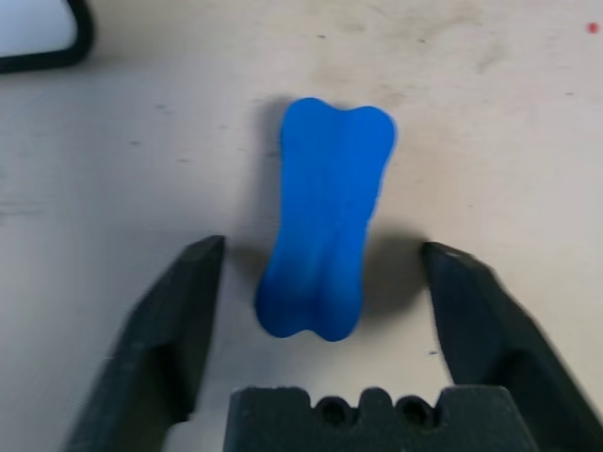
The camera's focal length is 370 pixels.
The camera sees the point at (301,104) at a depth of 0.106 m.
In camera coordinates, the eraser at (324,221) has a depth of 0.107 m.
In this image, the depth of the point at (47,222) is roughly 0.121 m.
